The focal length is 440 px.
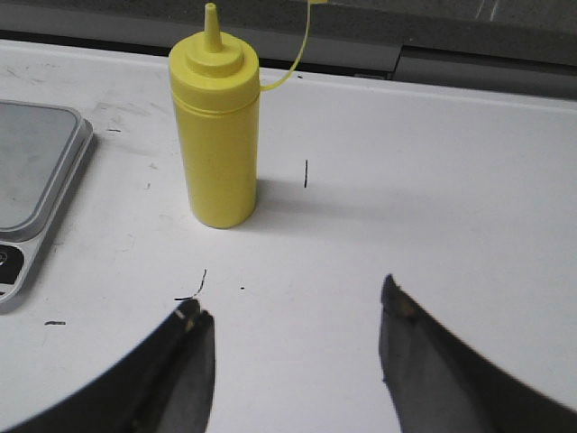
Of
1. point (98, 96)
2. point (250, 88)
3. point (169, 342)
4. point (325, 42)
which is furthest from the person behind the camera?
point (325, 42)

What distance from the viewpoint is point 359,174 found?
0.471 metres

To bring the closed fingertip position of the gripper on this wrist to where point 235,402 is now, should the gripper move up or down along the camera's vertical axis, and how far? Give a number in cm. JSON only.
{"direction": "down", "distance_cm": 11.3}

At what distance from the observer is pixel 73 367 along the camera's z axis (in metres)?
0.333

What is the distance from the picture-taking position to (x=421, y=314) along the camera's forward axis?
9.7 cm

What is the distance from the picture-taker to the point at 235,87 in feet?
0.947

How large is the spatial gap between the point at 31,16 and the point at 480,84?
55.8 centimetres

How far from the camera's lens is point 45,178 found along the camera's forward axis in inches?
15.16

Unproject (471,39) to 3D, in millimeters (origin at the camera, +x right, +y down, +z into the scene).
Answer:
(209, -187, 502)

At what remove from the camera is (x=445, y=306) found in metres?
0.389

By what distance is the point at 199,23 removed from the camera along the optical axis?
51.2cm

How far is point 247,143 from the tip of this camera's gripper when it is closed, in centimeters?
23.5

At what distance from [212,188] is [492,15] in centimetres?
37.3

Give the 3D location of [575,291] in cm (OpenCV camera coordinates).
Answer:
(26.4, 7.8, 40.8)

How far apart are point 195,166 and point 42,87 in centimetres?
27.4

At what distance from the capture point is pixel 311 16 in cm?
49.6

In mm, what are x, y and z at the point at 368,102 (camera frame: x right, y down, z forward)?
(100, -126, 539)

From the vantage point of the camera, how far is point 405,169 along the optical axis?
481mm

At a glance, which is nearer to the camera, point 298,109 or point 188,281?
point 188,281

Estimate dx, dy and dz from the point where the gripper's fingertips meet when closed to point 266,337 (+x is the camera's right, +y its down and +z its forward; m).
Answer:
(-0.019, 0.074, 0.242)

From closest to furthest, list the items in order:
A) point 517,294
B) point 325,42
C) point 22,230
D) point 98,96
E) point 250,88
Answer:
point 250,88, point 22,230, point 517,294, point 98,96, point 325,42

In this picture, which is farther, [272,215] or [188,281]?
[272,215]

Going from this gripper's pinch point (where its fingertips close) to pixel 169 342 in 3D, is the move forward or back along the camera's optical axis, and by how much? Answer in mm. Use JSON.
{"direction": "back", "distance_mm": 29}

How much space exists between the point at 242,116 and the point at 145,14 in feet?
0.924

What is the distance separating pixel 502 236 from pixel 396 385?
1.265 ft

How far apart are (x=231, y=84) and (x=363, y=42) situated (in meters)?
0.295

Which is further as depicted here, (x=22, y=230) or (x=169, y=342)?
(x=22, y=230)
